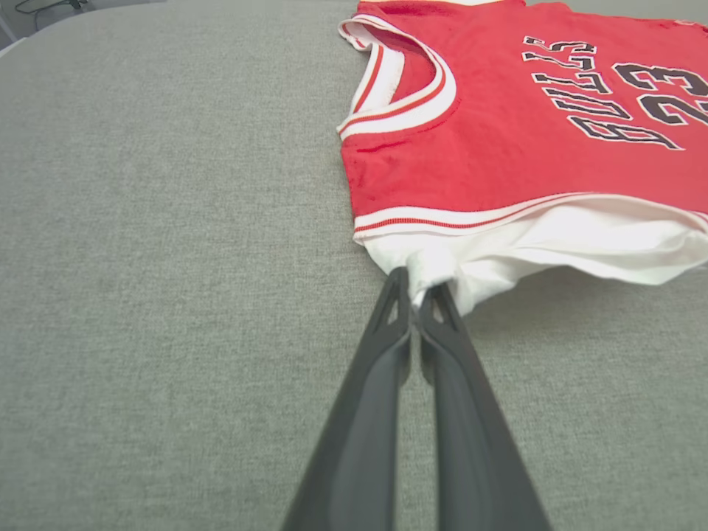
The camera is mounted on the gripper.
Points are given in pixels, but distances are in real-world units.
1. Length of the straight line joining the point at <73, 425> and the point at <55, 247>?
9.1 centimeters
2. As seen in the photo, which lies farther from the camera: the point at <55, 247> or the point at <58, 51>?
the point at <58, 51>
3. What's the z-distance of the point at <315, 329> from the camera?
16.6 centimeters
